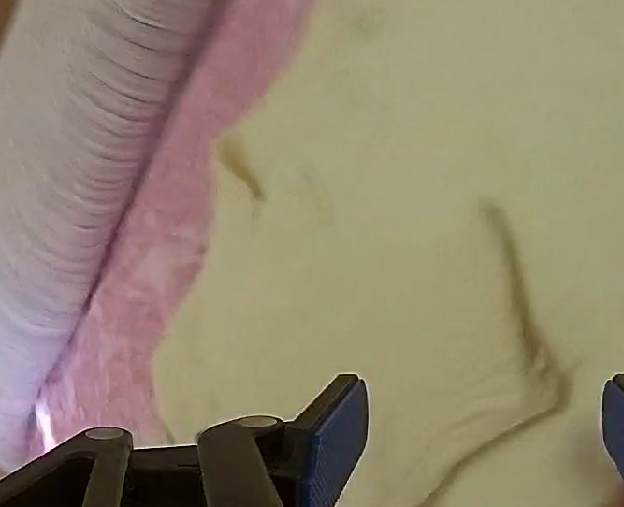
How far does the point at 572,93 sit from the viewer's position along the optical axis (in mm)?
196

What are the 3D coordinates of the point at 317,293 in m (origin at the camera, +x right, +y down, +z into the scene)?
(0.002, 0.017, 0.304)

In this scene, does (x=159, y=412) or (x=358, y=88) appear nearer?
(x=358, y=88)

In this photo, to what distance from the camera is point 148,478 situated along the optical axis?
0.303 ft

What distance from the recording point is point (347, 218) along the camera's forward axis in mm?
289

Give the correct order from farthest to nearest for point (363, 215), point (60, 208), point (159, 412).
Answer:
point (60, 208) → point (159, 412) → point (363, 215)

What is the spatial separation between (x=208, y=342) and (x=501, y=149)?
232 millimetres

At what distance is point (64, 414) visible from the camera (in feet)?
2.382

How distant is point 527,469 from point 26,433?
34.59 inches

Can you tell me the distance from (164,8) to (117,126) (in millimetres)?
115

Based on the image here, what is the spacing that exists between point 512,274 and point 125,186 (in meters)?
0.421

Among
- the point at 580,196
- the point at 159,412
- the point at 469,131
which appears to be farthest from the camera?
the point at 159,412

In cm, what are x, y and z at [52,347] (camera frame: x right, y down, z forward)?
(-29.8, 10.6, 75.3)

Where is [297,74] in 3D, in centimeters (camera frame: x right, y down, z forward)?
(-0.9, -8.7, 33.8)

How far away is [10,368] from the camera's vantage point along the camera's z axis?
0.802 metres

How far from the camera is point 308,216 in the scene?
0.316 meters

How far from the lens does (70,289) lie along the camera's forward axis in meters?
0.678

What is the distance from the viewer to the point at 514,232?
0.693 ft

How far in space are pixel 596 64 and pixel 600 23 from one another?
1.3cm

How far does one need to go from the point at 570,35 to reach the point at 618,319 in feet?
0.295

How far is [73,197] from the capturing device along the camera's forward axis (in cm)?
60.3

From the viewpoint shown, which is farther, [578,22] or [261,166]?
[261,166]

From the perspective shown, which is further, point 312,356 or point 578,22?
point 312,356
